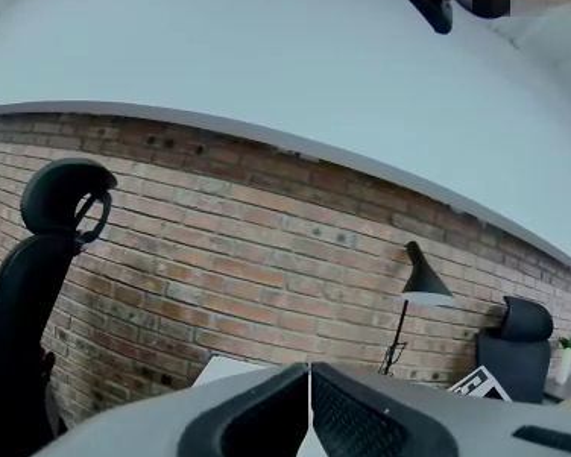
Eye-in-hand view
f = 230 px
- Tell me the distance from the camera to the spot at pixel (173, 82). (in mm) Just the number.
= 660
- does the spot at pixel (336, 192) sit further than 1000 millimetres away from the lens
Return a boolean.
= false
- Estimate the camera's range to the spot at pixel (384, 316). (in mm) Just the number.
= 697
